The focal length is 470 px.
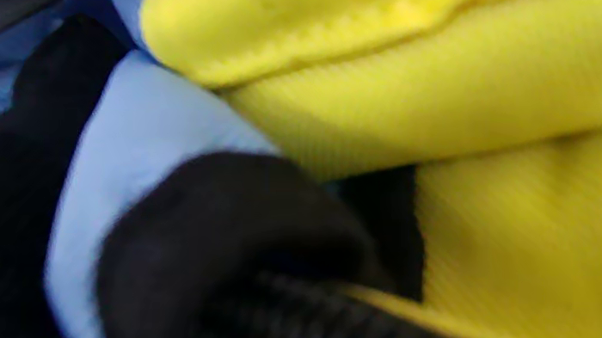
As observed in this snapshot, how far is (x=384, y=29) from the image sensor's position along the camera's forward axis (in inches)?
2.75

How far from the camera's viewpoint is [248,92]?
0.08 meters

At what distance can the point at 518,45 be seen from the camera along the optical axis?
0.216 feet

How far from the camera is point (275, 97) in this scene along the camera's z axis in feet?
0.25

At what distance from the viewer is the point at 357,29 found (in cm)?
7.1

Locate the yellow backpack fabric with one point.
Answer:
(592, 108)
